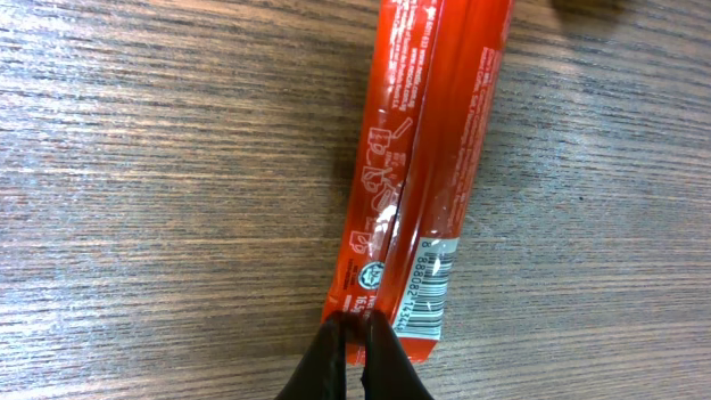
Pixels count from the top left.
Question: What distance is the long red packet at (x=430, y=144) from the camera at? I need it in millimetres. Use a full sentence.
Answer: In camera coordinates, the long red packet at (x=430, y=144) has a depth of 83 millimeters.

Question: Assess if pixel (x=109, y=253) is at a larger distance from the camera than pixel (x=660, y=91). (yes/no)
Answer: no

Question: What's the z-distance of pixel (x=561, y=362) from the camera? I need it in millimetres. Use a full sentence.
Answer: Pixel (x=561, y=362) lies at roughly 126 millimeters from the camera.

Question: I need to know which of pixel (x=618, y=290) and pixel (x=623, y=94) is farther from the camera. Use a full sentence.
Answer: Ranking pixel (x=618, y=290) and pixel (x=623, y=94) by depth, the farther comes out as pixel (x=618, y=290).

